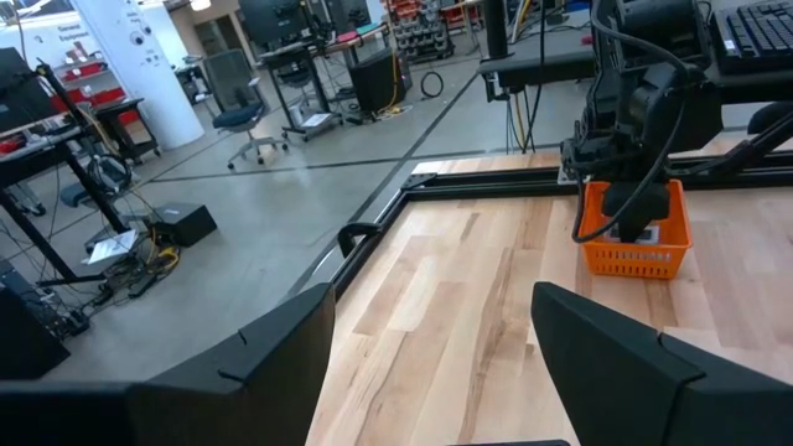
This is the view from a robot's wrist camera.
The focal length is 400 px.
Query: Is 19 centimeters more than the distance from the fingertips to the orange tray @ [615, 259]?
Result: No
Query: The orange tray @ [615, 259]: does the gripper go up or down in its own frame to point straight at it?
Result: Down
